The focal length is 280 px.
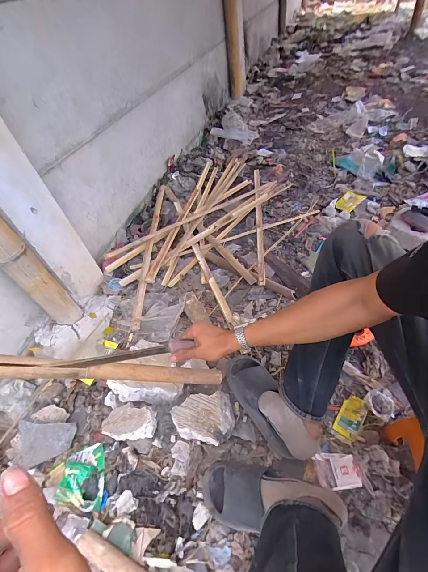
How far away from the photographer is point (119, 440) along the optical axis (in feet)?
2.543

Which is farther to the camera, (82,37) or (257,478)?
(82,37)

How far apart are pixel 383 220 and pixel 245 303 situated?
0.760m

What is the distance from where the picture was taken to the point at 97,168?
3.780ft

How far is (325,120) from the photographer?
187.5cm

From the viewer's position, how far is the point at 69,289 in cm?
102.2

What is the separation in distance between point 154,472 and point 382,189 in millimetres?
1498

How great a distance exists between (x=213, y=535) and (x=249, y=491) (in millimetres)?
131

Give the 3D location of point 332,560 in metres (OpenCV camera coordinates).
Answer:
(0.158, 0.367, 0.371)

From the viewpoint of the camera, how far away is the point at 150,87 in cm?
131.5

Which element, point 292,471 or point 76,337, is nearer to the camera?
point 292,471

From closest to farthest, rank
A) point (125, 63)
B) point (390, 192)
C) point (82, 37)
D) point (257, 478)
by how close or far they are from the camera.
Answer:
point (257, 478)
point (82, 37)
point (125, 63)
point (390, 192)

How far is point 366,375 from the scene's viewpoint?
78.6cm

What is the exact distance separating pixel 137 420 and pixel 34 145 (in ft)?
3.018

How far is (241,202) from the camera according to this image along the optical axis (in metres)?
1.384

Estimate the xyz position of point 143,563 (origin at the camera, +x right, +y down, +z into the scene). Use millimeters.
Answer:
(-151, 593, 592)

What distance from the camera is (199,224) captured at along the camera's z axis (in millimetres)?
1269

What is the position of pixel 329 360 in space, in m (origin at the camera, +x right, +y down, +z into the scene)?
(0.253, 0.165, 0.609)

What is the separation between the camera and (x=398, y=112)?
1801mm

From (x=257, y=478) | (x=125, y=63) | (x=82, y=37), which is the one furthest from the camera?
(x=125, y=63)

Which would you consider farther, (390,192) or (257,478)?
(390,192)

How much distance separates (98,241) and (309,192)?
1.047 meters

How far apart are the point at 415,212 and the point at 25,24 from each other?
144.8 cm
